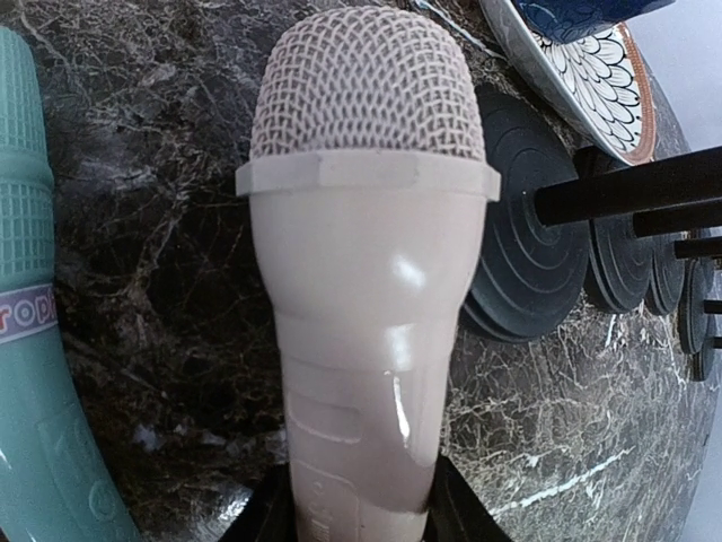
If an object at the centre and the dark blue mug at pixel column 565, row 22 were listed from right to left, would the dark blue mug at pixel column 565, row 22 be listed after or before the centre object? before
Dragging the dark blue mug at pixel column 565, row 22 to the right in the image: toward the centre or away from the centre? away from the centre
